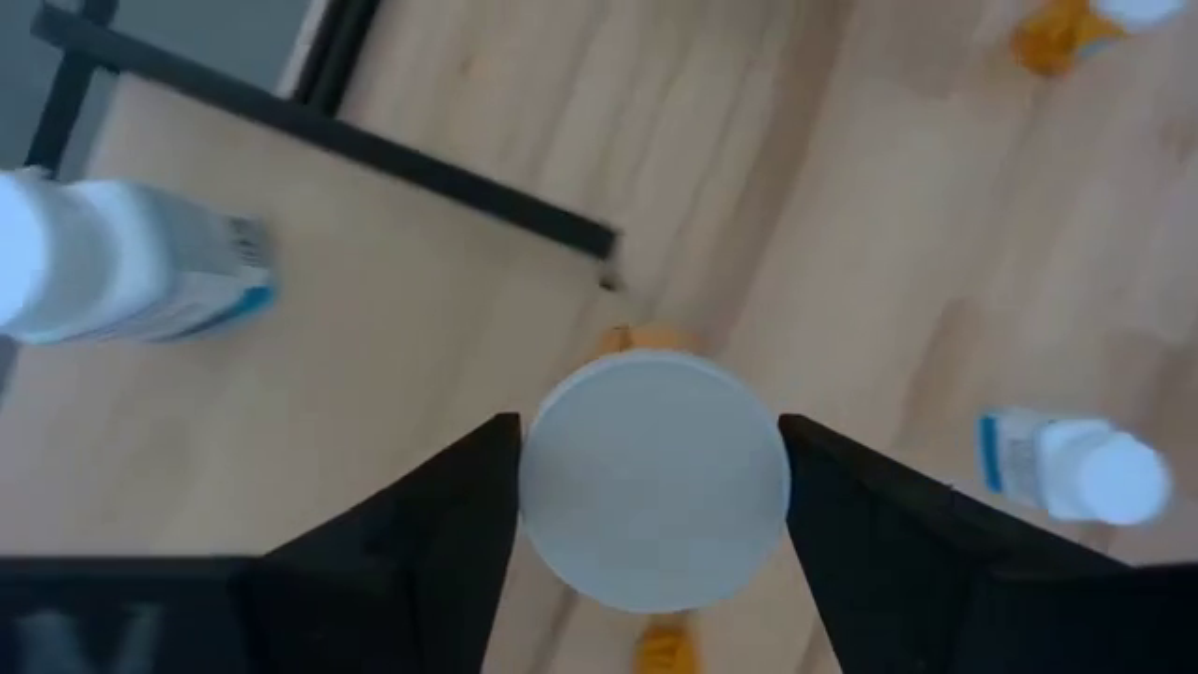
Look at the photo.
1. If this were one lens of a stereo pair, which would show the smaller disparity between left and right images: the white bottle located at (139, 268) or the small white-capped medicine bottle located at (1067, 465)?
The small white-capped medicine bottle.
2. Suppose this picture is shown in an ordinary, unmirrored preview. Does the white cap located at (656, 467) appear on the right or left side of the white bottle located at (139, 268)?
Right.
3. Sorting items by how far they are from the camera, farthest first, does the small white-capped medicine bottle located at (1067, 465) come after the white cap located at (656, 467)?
No.
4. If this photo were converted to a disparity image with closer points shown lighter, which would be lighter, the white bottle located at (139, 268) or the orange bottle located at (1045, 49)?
The white bottle.
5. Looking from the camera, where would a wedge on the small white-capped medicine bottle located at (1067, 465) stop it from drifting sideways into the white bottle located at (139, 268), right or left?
Left.
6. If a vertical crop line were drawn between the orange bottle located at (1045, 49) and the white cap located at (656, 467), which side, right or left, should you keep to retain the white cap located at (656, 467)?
Left.
